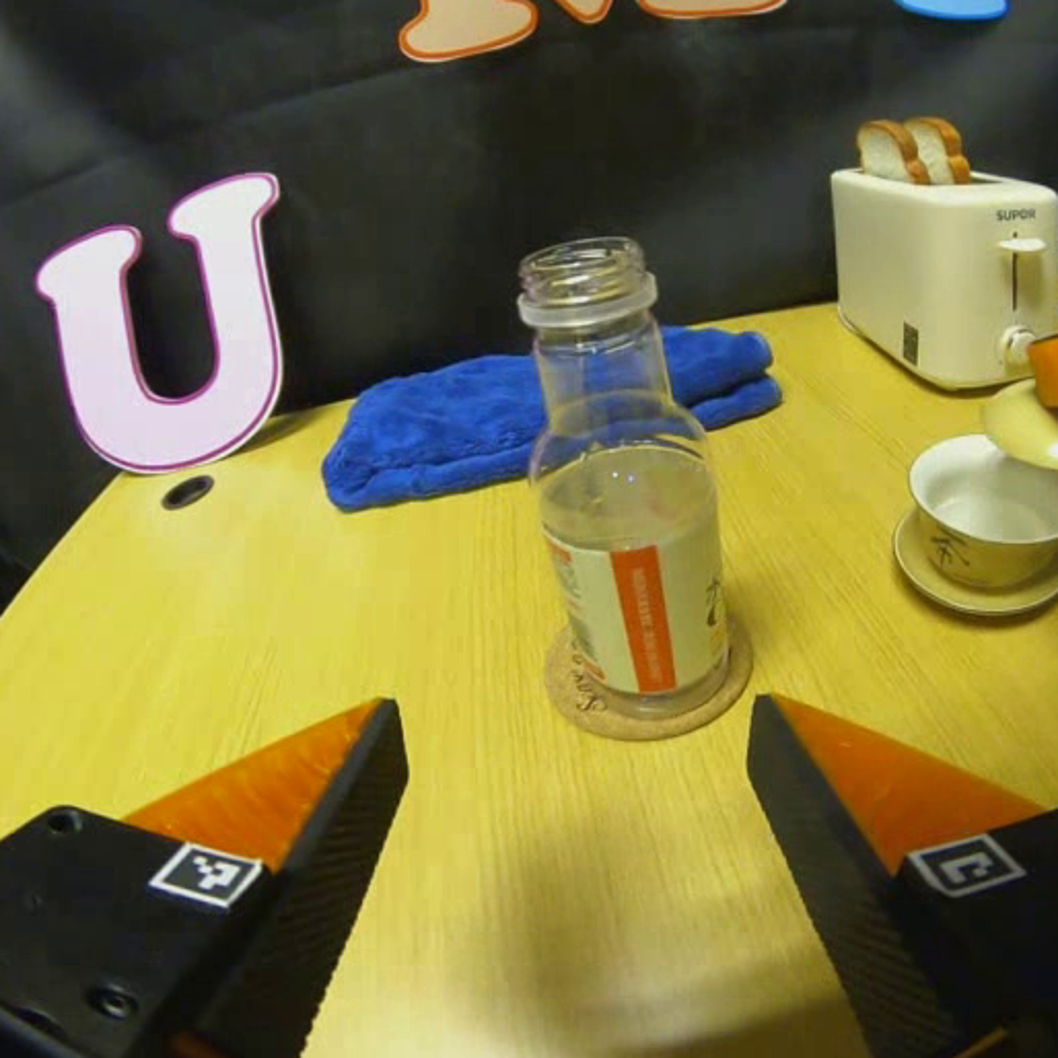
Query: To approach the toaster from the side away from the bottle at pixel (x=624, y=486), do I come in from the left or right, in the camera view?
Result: right
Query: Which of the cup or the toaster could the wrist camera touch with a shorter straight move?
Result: the cup
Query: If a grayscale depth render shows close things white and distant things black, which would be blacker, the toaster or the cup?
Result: the toaster
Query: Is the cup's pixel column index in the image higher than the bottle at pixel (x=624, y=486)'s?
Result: yes
